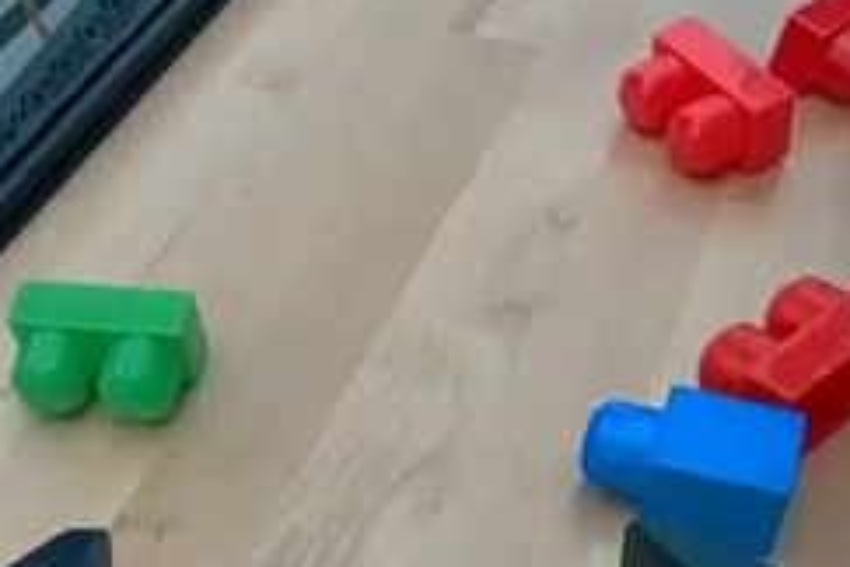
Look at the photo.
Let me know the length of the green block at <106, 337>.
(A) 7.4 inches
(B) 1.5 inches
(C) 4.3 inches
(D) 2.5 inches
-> D
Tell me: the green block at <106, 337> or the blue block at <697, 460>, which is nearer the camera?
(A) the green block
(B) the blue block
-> B
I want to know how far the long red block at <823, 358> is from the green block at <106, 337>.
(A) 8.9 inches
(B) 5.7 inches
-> A
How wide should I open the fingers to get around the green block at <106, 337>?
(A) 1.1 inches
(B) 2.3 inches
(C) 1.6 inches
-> C
